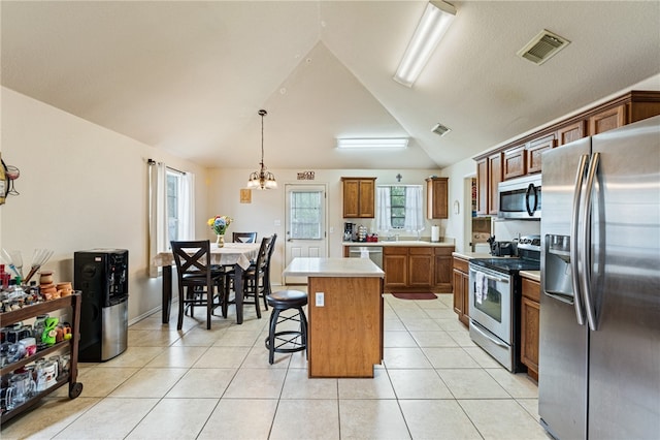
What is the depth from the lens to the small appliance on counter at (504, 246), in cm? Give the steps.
Edge pixels: (487, 241), (517, 245)
Actual size across the view ≈ 34.2 cm
Size in pixels = √((517 − 487)² + (245 − 241)²) = 30 px
Focal length ≈ 310 px
Depth = focal length × actual size ÷ size in pixels = 310 × 34.2 ÷ 30 = 353.4 cm
